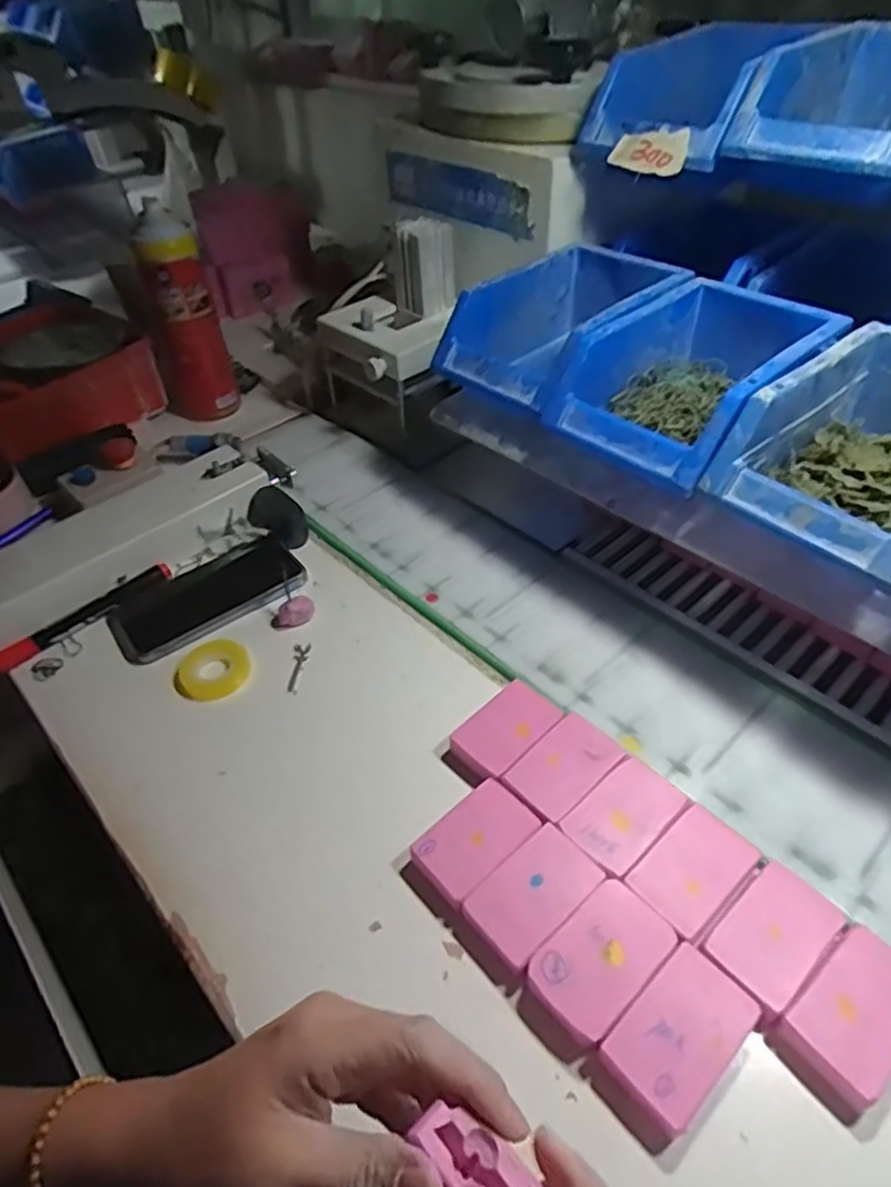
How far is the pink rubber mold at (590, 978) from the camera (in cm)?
35.3
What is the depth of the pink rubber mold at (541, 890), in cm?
38.0
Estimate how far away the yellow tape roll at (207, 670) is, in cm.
51.2
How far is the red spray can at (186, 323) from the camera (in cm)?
76.0
